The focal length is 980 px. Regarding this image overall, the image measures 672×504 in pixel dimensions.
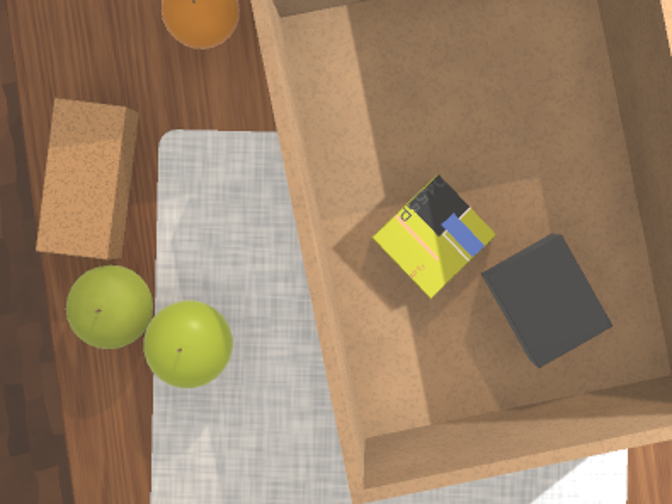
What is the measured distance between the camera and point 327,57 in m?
0.871

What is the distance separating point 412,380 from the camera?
2.880 feet

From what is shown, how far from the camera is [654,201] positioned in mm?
814

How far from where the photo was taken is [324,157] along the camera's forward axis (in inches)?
34.42

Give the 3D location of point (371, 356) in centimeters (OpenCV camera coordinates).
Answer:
(3.2, 9.3, 87.9)

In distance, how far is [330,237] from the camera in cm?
87.6

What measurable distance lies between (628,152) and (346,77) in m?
0.260

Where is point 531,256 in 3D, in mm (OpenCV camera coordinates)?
(165, 4, 821)

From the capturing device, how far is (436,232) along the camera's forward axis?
0.846 metres

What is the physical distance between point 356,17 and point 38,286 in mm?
1114

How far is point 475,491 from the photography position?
88.2 cm

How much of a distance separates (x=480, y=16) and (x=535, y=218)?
0.187 metres

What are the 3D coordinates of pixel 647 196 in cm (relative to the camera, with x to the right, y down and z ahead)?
(26.8, -4.7, 83.1)

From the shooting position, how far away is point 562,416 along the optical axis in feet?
2.640

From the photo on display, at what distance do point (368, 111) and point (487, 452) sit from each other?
316 mm

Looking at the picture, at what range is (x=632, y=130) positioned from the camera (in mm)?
836
